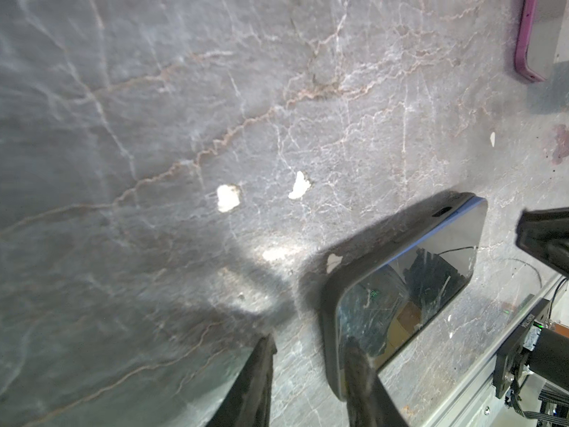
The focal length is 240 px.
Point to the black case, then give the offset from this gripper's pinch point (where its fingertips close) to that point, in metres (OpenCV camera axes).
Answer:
[329, 333], offset (0.013, 0.002, 0.016)

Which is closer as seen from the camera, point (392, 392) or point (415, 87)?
point (415, 87)

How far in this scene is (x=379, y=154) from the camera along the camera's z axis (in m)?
0.118

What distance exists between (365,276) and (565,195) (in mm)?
491

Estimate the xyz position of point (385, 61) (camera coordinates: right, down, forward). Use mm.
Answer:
(49, -68, 109)

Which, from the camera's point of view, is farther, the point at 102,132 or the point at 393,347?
the point at 393,347

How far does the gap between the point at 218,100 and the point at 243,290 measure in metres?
0.064

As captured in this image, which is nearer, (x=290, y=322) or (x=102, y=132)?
(x=102, y=132)

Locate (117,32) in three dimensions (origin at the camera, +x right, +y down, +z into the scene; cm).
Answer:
(-4.2, -4.3, 6.4)

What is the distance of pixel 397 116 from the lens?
12.0 centimetres

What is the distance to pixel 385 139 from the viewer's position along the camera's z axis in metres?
0.118

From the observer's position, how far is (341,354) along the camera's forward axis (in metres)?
0.112

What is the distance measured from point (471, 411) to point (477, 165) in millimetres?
269

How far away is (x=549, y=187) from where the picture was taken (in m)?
0.294

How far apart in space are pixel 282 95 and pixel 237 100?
0.017 metres

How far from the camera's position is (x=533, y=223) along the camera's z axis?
125 millimetres

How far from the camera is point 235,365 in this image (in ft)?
0.323

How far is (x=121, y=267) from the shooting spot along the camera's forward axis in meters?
0.074
